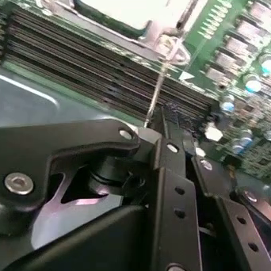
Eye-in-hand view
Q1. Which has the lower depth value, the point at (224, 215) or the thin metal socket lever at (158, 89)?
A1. The point at (224, 215).

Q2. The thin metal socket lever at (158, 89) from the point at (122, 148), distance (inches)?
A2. 4 in.

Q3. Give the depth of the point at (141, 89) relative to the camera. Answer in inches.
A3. 8 in.

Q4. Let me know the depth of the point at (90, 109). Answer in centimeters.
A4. 22 cm.

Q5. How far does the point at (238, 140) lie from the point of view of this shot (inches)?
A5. 9 in.

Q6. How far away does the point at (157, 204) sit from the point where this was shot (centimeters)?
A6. 8 cm.

